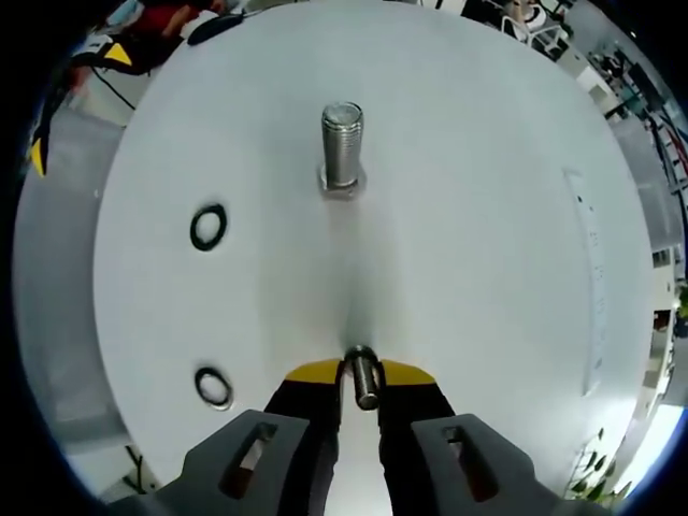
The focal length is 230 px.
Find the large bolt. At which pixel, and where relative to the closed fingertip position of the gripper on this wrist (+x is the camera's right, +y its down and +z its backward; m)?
[342, 145], offset (-0.009, -0.118, 0.027)

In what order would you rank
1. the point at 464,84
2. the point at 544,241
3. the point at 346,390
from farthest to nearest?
the point at 464,84, the point at 544,241, the point at 346,390

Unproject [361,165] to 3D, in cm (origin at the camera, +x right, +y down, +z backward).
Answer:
(0.6, -7.0, -15.3)

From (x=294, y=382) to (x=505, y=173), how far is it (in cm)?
22.1

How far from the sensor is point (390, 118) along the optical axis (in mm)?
160

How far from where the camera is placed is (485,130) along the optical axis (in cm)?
16.6

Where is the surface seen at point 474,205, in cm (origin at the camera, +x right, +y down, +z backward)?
(9.4, -4.4, -15.4)

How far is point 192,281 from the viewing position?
13.7cm

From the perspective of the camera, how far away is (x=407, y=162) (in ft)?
0.509

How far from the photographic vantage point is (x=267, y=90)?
161 mm

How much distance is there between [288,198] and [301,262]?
0.046m

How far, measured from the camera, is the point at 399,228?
0.148 meters

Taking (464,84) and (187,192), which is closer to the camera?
(187,192)

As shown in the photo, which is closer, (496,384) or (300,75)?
(496,384)

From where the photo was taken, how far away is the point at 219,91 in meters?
0.160

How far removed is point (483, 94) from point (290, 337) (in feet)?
1.016

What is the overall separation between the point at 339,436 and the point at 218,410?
0.094 meters

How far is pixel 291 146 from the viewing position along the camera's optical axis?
6.01 inches
